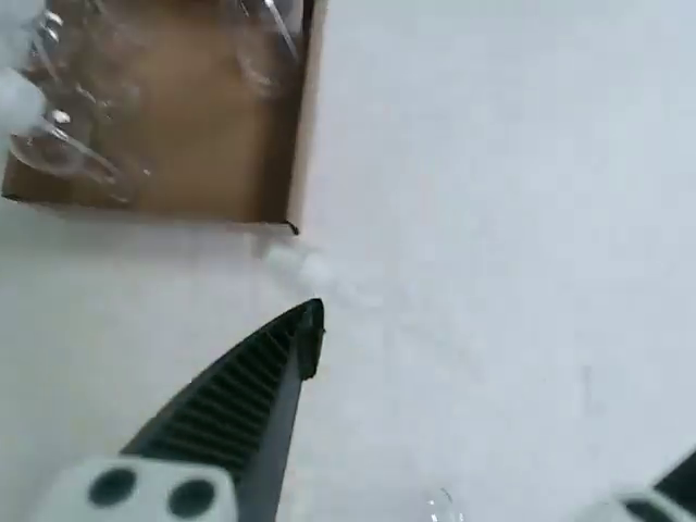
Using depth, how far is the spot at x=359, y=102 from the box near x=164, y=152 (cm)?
approximately 13.1 centimeters
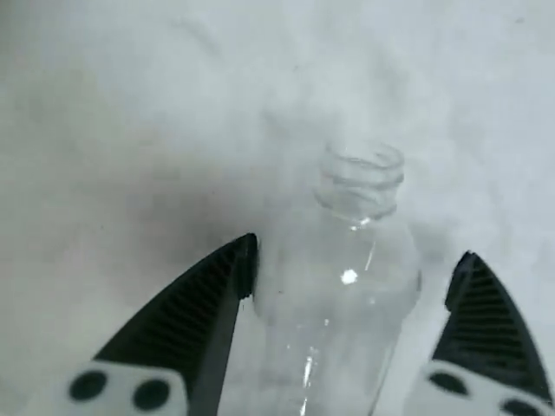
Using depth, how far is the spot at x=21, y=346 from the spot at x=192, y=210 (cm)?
approximately 9.2 centimeters
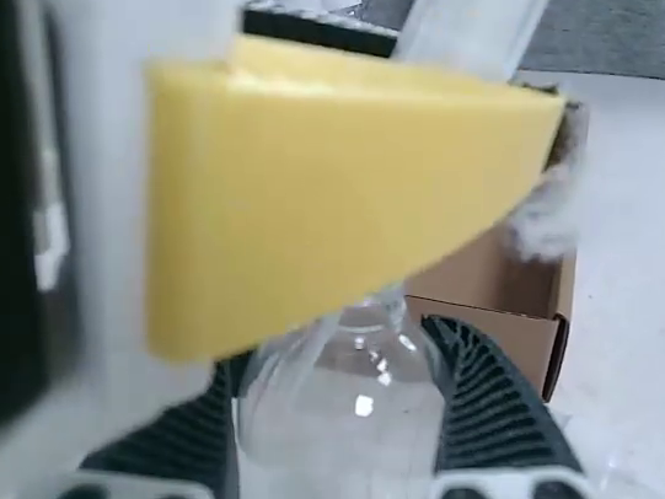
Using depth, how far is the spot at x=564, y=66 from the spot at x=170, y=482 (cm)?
approximately 42.5 centimeters
